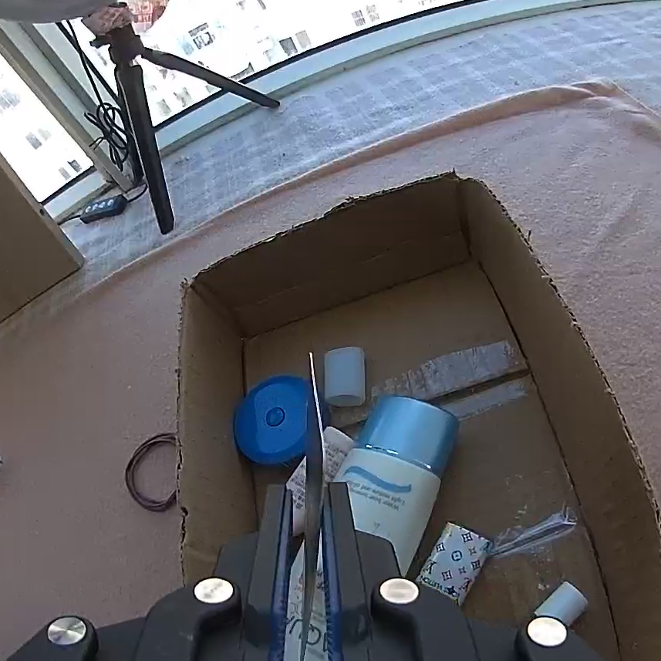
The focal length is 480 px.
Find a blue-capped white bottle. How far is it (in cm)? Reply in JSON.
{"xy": [395, 468], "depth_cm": 19.2}
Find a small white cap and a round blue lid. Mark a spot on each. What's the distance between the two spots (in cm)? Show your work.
Small white cap: pixel (343, 364), depth ≈ 24.3 cm
Round blue lid: pixel (271, 419), depth ≈ 24.1 cm
Difference in the image plane ≈ 4.6 cm
Depth difference = 24.3 - 24.1 = 0.2 cm
Total distance = √(difference in the image plane² + depth difference²) = √(4.6² + 0.2²) = 4.6 cm
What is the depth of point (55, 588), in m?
0.268
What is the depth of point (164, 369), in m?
0.319
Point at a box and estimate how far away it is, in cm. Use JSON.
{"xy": [416, 273], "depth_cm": 26.4}
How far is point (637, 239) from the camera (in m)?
0.226
